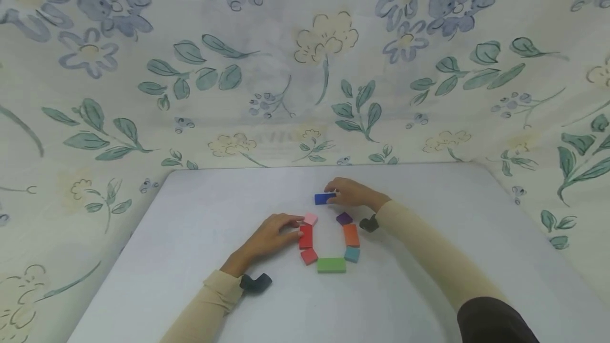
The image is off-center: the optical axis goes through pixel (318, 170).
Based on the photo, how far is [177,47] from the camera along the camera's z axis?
18.02 inches

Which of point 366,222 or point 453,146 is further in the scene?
point 453,146

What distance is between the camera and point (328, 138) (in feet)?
2.189

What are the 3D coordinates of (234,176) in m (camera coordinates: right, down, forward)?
(-0.258, 0.022, 0.705)

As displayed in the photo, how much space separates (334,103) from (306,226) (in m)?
0.345

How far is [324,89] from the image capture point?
543 mm

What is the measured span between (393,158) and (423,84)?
0.260 metres

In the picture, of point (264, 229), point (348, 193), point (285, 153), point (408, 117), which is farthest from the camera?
point (285, 153)

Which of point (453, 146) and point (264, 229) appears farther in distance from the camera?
point (453, 146)

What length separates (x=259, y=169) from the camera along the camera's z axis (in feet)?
2.396

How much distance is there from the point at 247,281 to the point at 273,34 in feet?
1.785

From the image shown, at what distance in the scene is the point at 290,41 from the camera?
46.4 cm

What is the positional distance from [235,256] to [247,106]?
0.377m

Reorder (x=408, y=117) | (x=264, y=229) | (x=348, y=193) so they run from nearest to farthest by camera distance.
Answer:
(x=264, y=229) → (x=348, y=193) → (x=408, y=117)

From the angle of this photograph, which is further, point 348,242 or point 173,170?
point 173,170

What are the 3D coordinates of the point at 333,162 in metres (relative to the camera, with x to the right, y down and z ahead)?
(0.046, -0.026, 0.734)

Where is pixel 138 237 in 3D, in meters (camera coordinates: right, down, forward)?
(-0.418, 0.174, 0.536)

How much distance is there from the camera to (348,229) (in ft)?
1.865

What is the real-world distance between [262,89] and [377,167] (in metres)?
0.433

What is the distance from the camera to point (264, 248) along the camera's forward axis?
48.5cm

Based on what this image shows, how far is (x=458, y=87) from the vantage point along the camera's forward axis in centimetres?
55.8

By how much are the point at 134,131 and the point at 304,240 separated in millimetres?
498

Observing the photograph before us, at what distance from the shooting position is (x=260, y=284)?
46.3 cm
